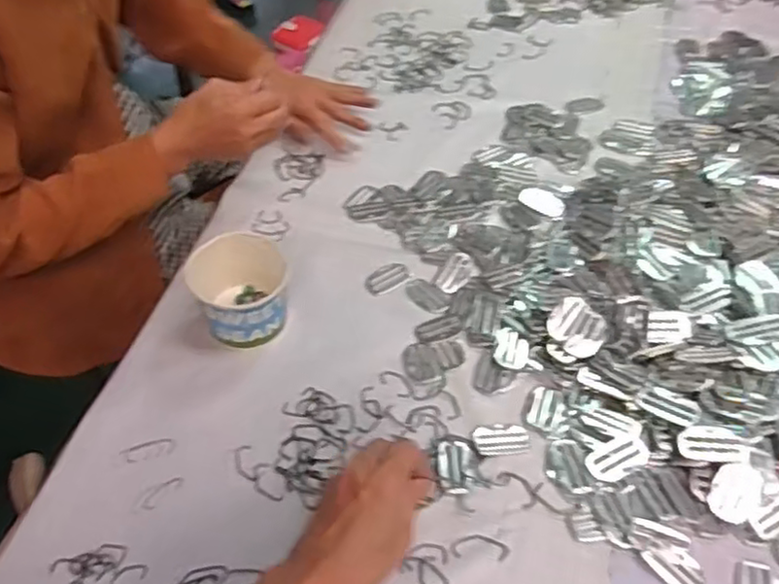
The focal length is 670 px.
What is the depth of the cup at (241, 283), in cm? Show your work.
Endpoints: (237, 232), (237, 348)
True size ≈ 11.0 cm
Size in pixels = 348 − 232 = 116 px
Depth = focal length × true size ÷ size in pixels = 670 × 11.0 ÷ 116 = 63.5 cm
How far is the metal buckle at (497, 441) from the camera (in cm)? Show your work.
Endpoints: (472, 443), (530, 437)
True size ≈ 4.9 cm
Size in pixels = √((530 − 472)² + (443 − 437)²) = 58 px
Depth = focal length × true size ÷ size in pixels = 670 × 4.9 ÷ 58 = 56.6 cm
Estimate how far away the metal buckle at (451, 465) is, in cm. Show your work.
Endpoints: (453, 436), (453, 495)
True size ≈ 4.8 cm
Size in pixels = 495 − 436 = 59 px
Depth = focal length × true size ÷ size in pixels = 670 × 4.8 ÷ 59 = 54.5 cm
